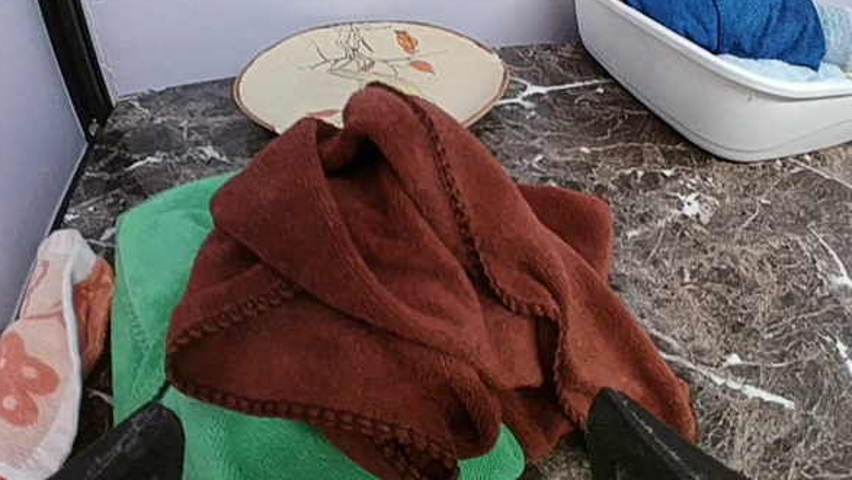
Q: relative position of the peach patterned towel at pixel (0, 397) wrt fingertips in gripper coords
(A) 16.9 cm right, 7.2 cm down and 4.3 cm forward (B) 16.9 cm left, 7.2 cm down and 4.3 cm forward (C) 16.9 cm right, 7.2 cm up and 4.3 cm forward (D) 16.9 cm left, 7.2 cm up and 4.3 cm forward
A: B
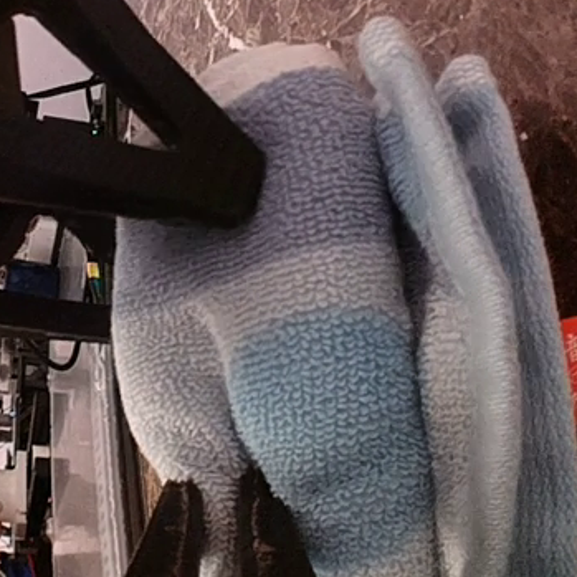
Q: relative position of the towel at pixel (334, 343) wrt fingertips in gripper coords
(A) 1.6 cm right, 3.7 cm down and 0.0 cm back (B) 1.6 cm right, 3.7 cm up and 0.0 cm back
A: B
